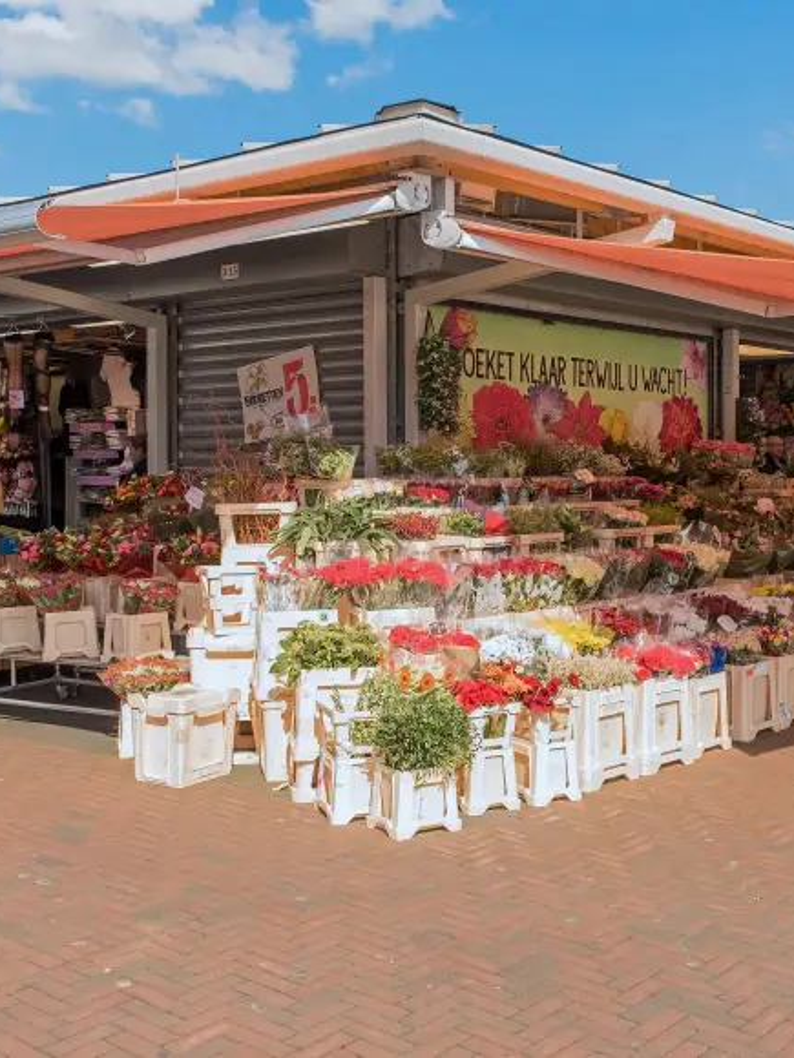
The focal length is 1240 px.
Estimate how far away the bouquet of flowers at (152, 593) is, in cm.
833.2
